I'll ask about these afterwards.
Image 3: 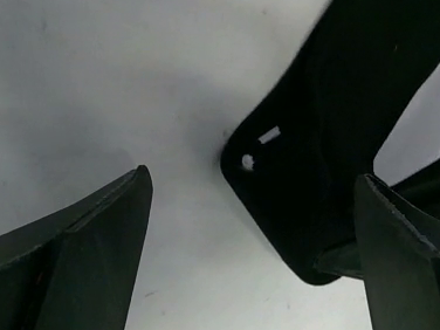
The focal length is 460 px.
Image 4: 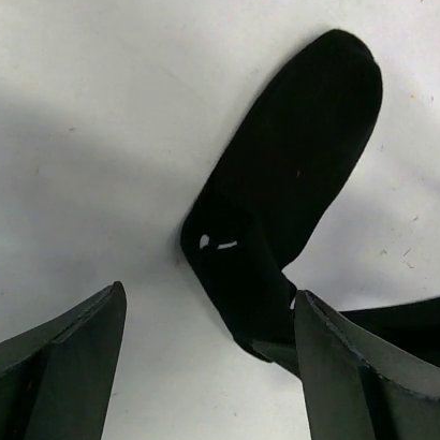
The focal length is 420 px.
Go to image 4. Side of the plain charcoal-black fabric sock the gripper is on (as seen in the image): left
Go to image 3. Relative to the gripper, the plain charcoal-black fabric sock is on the right.
